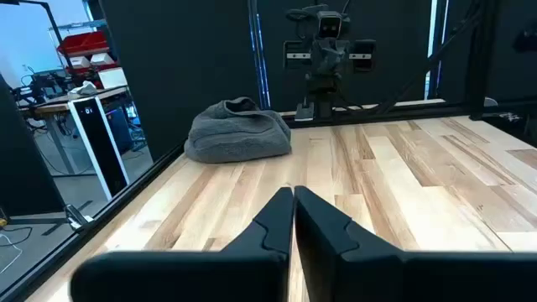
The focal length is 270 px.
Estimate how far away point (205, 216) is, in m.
0.426
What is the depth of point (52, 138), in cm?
327.6
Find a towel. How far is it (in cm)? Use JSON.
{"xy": [239, 133], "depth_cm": 62.0}
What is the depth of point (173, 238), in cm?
38.6
